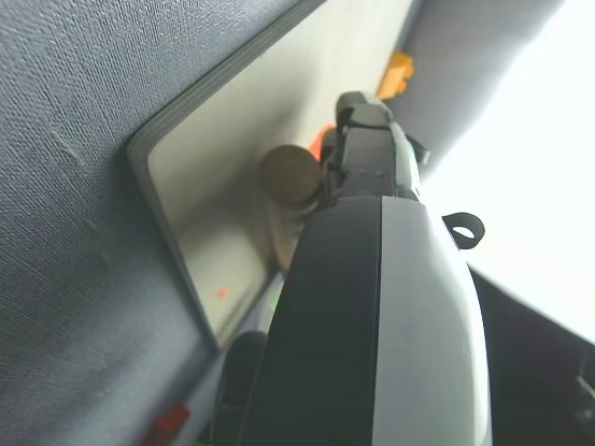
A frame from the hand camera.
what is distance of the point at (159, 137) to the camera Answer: That's 10.5 cm.
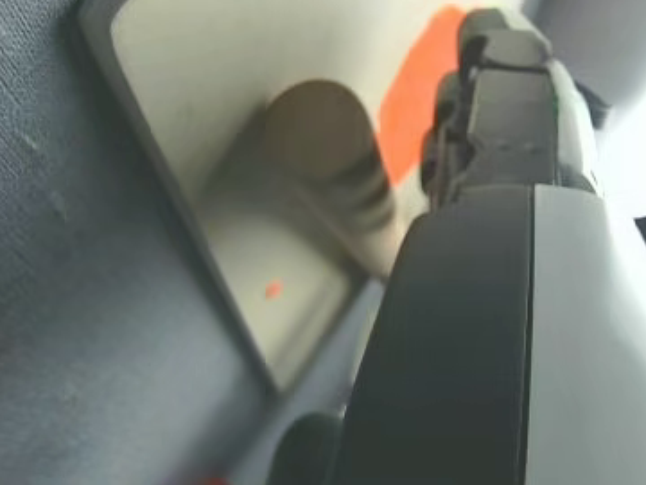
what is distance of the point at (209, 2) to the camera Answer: That's 12.5 cm.
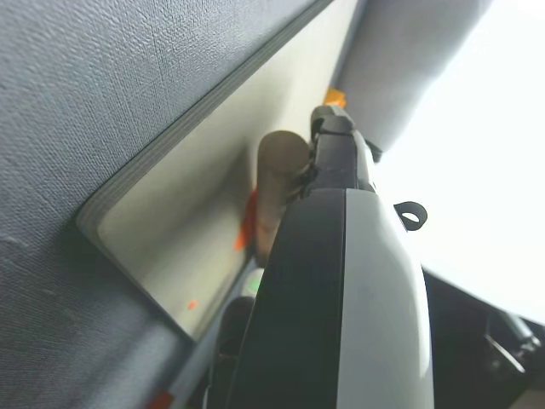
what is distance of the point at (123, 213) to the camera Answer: That's 8.9 cm.
